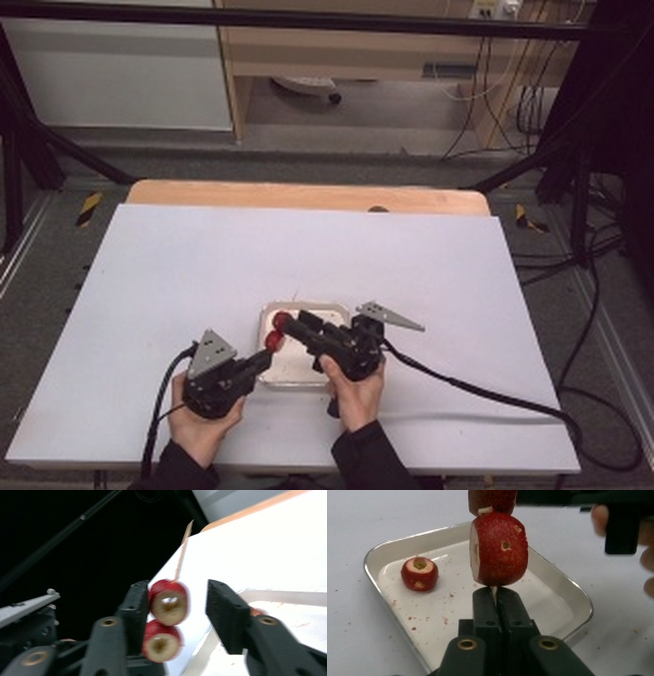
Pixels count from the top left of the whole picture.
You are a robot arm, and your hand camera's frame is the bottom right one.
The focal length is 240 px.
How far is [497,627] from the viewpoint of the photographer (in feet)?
0.25

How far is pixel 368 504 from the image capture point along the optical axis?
0.27 meters

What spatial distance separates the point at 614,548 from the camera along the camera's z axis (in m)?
0.15

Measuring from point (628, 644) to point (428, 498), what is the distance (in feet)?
0.91

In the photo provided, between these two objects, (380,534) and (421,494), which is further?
(421,494)

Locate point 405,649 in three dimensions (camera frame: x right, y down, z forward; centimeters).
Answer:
(-5.7, 4.5, 15.2)

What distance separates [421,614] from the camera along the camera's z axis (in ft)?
0.56

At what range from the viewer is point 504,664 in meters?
0.08

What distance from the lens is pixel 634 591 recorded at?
0.866ft

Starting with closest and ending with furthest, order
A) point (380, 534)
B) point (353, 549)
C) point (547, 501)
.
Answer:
point (547, 501)
point (353, 549)
point (380, 534)

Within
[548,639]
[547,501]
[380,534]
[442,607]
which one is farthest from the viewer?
[380,534]

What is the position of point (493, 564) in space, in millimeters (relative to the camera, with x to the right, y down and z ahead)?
(1, -7, 88)

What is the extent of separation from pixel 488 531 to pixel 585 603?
149 mm

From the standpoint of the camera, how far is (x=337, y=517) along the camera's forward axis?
0.775 ft

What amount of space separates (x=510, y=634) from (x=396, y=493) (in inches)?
11.44

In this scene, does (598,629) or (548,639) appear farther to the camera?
(598,629)

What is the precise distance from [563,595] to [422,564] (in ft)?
0.42

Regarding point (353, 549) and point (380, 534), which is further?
point (380, 534)

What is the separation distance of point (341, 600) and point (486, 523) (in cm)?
14.0

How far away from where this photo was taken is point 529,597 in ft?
0.70

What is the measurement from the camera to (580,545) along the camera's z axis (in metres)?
0.31

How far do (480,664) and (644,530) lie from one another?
0.15 metres

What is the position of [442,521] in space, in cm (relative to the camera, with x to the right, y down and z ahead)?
(-5.7, -7.1, 27.5)
